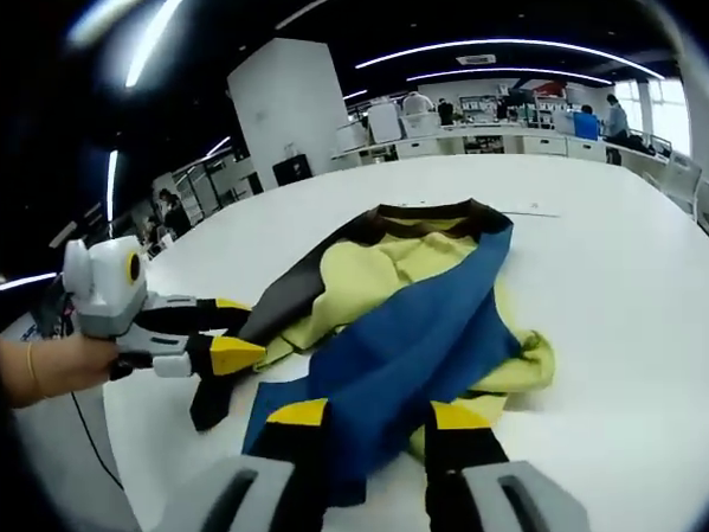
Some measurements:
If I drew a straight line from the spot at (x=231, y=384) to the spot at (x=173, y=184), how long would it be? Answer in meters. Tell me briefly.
Between the spot at (x=231, y=384) and the spot at (x=173, y=184), the distance is 6.562m.
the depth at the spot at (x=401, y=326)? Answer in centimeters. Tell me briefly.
Relative to the camera, the spot at (x=401, y=326) sits at a depth of 15.9cm.
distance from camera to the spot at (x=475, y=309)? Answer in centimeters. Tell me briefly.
The camera sees the spot at (x=475, y=309) at a depth of 15.5cm.
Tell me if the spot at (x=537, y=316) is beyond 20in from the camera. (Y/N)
N
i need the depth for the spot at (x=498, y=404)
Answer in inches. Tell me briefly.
From where the picture was taken, the spot at (x=498, y=404) is about 4.3in away.
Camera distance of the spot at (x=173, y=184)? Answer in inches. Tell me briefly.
The distance between the lens and the spot at (x=173, y=184) is 183.4in.
